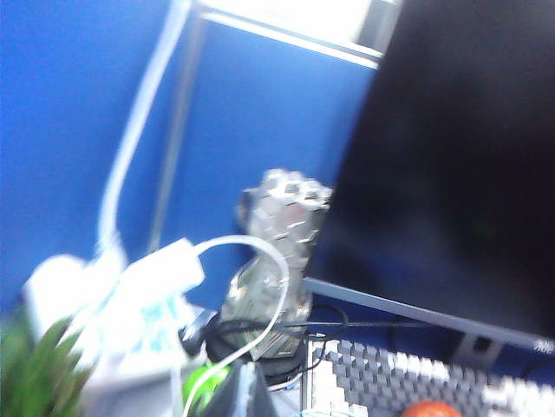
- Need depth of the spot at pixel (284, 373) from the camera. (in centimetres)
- 53.3 centimetres or so.
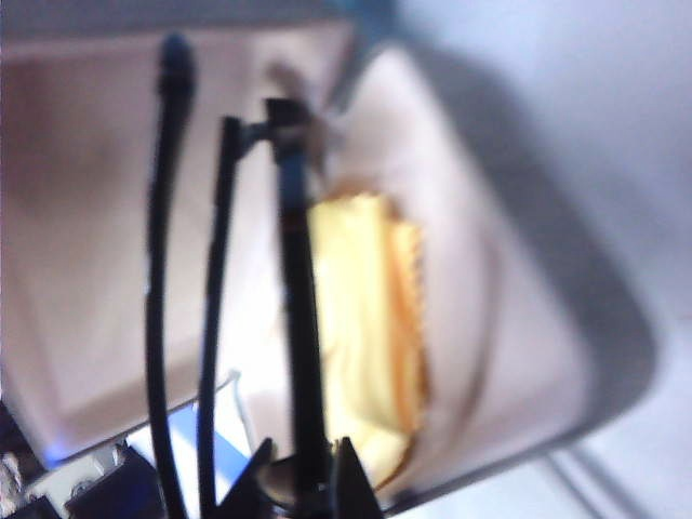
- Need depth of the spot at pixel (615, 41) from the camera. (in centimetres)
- 7.3 centimetres or so.
